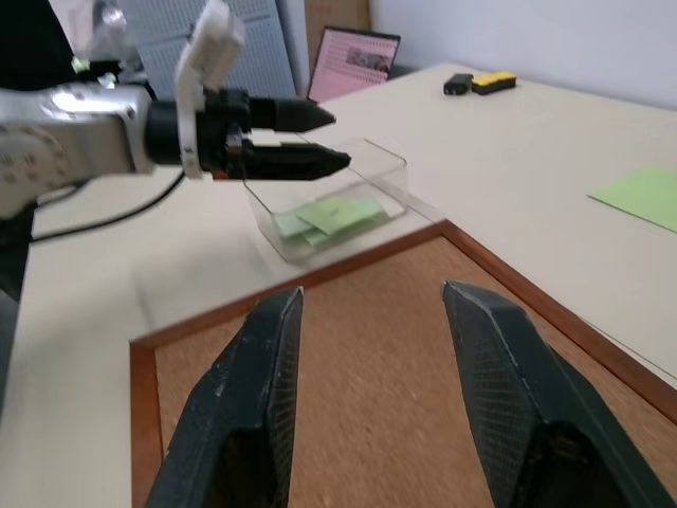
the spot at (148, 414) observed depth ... 0.286 m.
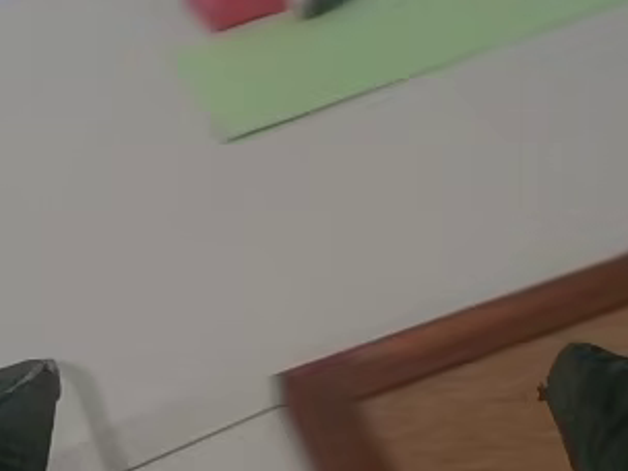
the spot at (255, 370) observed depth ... 0.258 m.
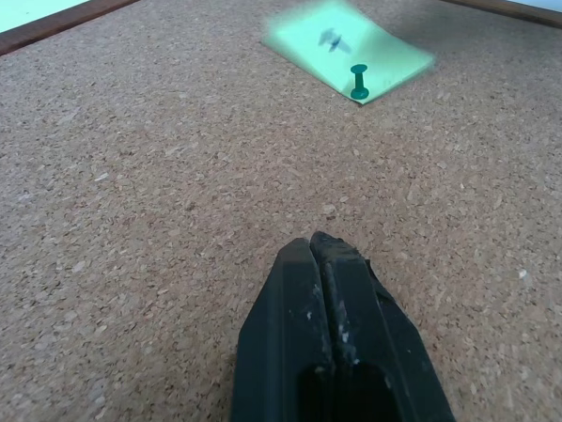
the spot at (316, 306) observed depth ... 0.066 m.
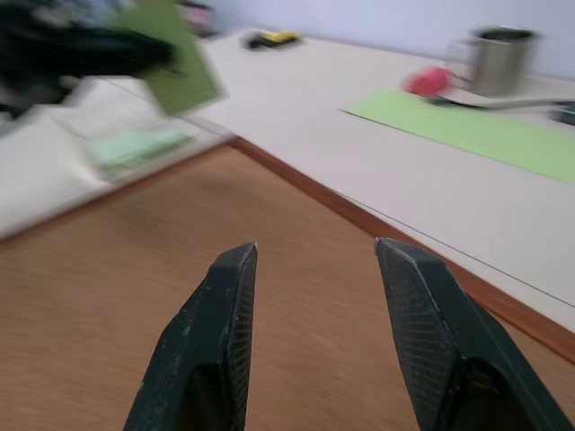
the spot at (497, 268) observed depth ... 0.243 m.
